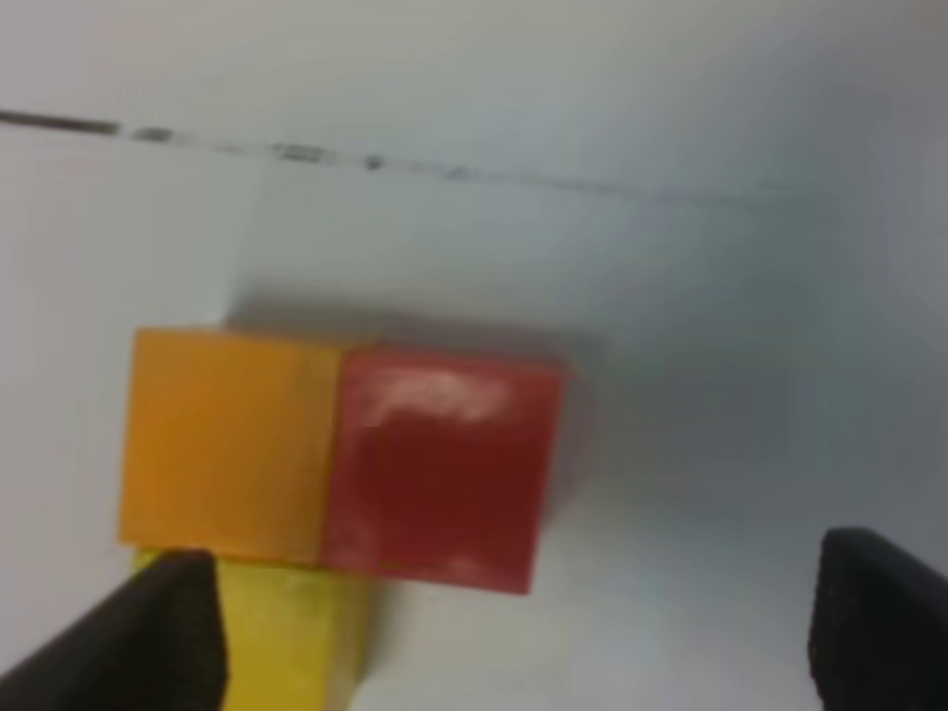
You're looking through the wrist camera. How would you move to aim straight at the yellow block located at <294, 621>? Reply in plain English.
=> Relative to where the gripper currently aims, the yellow block located at <294, 621> lies 3.4 cm left and 3.2 cm down.
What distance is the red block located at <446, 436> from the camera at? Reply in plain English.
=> The distance between the camera and the red block located at <446, 436> comes out to 15.7 cm.
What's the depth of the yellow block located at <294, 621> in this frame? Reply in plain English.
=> Along the camera's viewing axis, the yellow block located at <294, 621> is 16.2 cm out.
